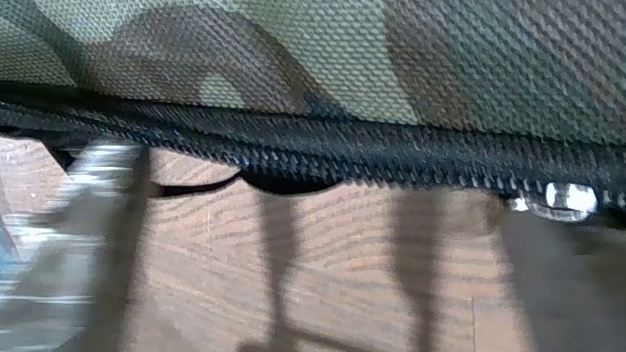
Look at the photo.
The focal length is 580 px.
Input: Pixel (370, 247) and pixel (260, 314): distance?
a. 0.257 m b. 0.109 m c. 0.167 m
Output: b
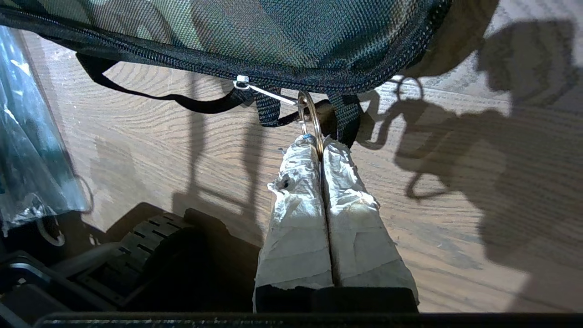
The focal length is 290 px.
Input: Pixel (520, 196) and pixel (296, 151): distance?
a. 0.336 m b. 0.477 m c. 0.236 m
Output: c
